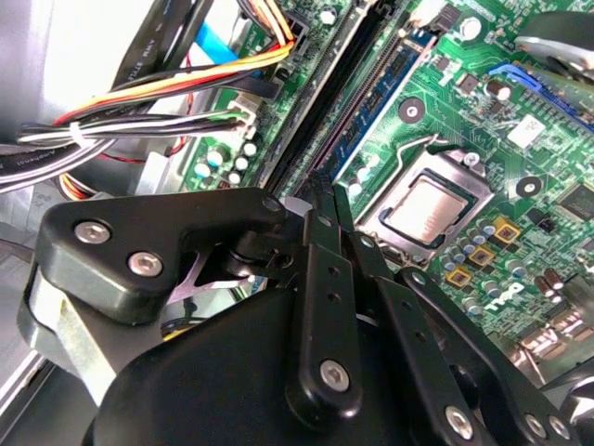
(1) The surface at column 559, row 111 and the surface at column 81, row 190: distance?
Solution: 229 mm
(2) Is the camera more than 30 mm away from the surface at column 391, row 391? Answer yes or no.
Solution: Yes
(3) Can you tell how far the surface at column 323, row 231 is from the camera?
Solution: 120 mm
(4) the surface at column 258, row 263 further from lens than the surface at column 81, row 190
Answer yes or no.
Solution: No
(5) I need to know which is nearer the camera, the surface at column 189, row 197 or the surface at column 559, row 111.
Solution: The surface at column 189, row 197
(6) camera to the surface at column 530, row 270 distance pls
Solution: 213 mm
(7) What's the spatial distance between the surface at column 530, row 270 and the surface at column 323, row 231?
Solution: 161 mm
